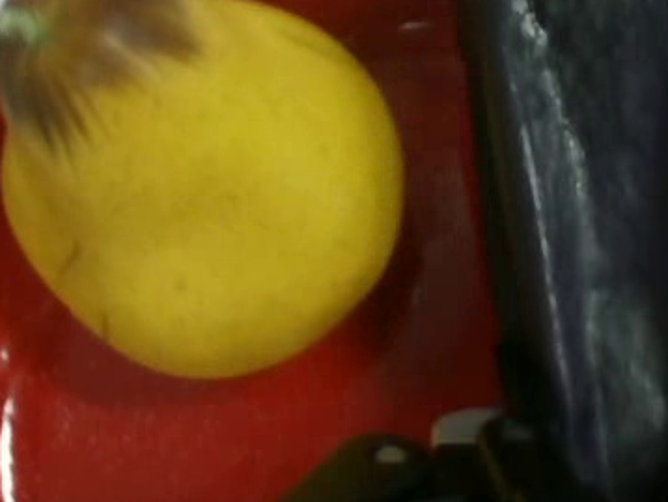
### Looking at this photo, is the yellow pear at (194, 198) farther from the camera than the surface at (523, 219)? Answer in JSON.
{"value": true}

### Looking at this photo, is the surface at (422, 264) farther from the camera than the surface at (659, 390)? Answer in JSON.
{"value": true}

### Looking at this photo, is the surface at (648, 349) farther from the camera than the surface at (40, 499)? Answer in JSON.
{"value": false}

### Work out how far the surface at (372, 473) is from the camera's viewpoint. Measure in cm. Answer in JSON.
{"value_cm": 13.3}

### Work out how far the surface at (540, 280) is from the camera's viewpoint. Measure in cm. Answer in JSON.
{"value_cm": 15.2}

